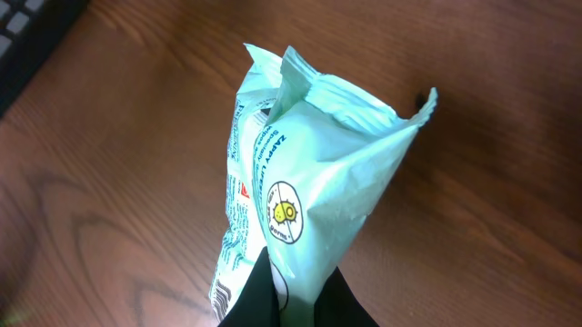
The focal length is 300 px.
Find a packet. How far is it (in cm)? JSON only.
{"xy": [332, 140], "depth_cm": 6.7}
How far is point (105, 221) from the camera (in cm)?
32.3
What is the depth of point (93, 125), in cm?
36.2
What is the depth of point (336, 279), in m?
0.07
